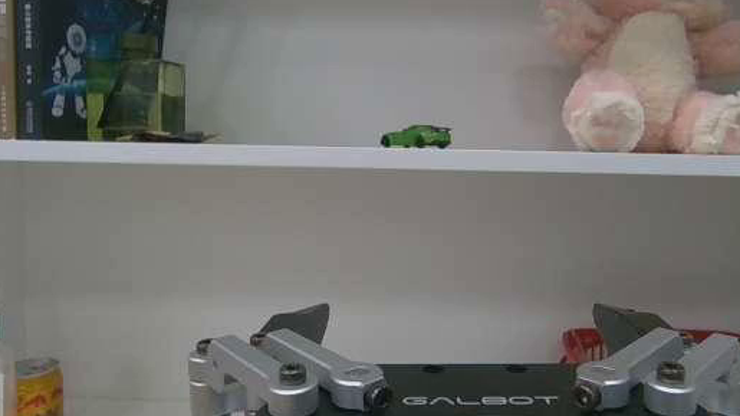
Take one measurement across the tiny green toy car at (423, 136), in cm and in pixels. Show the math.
Real size ≈ 7.6 cm
Opposite edges: (382, 136), (450, 136)
Size in the image = 450 - 382 = 68 px
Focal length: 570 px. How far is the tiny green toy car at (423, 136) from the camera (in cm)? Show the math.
Distance from the camera = focal length * real size / size in the image = 570 * 7.6 / 68 = 63.7 cm
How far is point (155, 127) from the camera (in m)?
0.605
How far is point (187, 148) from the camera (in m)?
0.496
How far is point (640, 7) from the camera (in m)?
0.622
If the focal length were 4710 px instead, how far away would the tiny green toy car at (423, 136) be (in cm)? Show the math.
Distance from the camera = focal length * real size / size in the image = 4710 * 7.6 / 68 = 526.4 cm
